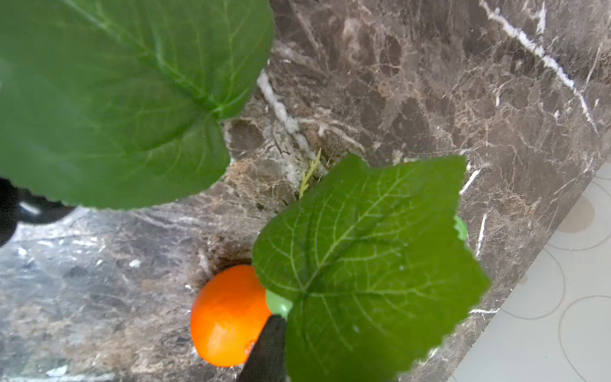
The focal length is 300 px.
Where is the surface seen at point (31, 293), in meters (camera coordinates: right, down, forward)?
(-0.107, 0.037, 0.124)

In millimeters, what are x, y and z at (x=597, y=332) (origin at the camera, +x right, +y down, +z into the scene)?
(360, 161, 369)

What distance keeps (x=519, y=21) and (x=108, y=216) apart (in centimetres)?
25.1

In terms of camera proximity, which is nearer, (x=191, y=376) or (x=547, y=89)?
(x=191, y=376)

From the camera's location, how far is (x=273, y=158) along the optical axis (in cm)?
14.4

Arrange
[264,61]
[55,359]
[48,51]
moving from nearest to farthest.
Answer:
[48,51], [264,61], [55,359]

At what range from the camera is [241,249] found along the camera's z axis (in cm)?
16.0

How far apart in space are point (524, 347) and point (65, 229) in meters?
0.53

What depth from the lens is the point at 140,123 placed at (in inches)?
3.06

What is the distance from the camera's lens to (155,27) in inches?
2.77

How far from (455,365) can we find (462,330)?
0.07 metres

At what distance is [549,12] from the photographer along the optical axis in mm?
186

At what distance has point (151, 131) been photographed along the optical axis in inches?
3.17

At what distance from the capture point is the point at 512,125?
0.735 ft

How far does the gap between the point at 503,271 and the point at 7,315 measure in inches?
15.94

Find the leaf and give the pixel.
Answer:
(366, 278)

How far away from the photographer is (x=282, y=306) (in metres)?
0.09

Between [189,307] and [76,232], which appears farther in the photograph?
[189,307]
